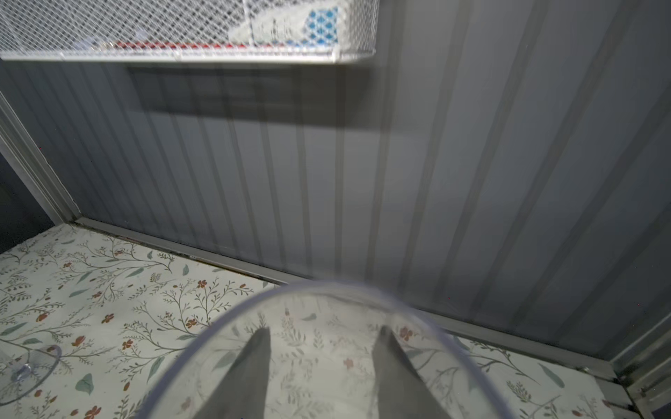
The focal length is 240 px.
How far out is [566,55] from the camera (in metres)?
0.202

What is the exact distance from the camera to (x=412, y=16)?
0.729ft

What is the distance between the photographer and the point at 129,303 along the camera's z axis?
0.416 m

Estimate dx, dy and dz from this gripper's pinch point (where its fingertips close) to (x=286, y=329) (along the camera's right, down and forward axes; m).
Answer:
(-0.057, 0.134, 0.277)

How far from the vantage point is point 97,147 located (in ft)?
1.610

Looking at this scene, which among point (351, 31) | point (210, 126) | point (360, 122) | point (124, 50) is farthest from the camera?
point (210, 126)

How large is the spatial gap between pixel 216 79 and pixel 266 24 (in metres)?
0.176

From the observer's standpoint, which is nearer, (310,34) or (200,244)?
(310,34)

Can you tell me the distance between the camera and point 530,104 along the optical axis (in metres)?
0.226

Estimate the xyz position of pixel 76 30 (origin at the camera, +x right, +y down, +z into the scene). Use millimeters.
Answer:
(-240, -159, 228)

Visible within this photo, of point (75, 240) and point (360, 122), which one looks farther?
point (75, 240)

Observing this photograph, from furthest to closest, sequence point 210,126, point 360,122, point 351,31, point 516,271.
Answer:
point 210,126
point 516,271
point 360,122
point 351,31

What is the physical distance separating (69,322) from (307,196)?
44.2 cm

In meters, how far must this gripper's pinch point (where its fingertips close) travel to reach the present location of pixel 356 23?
0.180

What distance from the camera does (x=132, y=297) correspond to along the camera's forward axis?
0.426 metres

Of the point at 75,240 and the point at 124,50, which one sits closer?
the point at 124,50

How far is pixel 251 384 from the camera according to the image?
64 millimetres

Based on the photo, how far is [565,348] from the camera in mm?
353

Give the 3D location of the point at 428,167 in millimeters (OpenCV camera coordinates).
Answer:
(129, -42, 288)

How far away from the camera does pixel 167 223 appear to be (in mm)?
548

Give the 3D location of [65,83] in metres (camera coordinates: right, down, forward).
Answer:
(-0.467, -0.206, 0.426)

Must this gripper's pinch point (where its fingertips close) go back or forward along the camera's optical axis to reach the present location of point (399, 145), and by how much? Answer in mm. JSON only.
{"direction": "forward", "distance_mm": 191}

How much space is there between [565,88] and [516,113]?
37mm

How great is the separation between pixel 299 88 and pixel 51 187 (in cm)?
75.7

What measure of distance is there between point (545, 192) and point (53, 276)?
83.0cm

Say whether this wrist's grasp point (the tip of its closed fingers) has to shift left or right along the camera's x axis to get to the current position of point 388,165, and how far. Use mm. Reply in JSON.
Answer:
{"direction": "right", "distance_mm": 85}

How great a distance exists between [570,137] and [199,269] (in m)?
0.580
